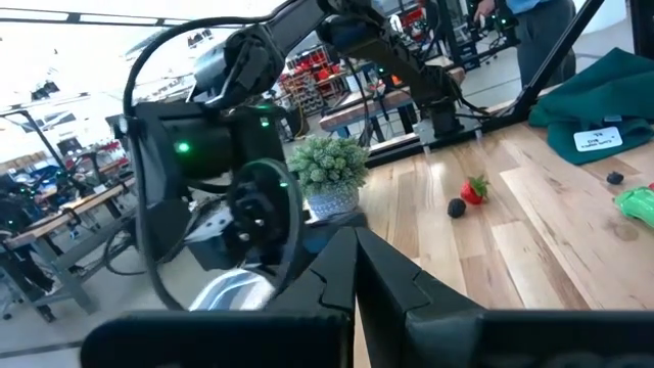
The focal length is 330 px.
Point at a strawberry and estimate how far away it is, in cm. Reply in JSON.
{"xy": [475, 185], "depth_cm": 44.8}
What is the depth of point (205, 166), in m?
0.264
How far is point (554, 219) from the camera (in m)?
0.360
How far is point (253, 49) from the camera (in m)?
0.284
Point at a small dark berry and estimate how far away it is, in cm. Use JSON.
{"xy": [457, 204], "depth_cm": 44.2}
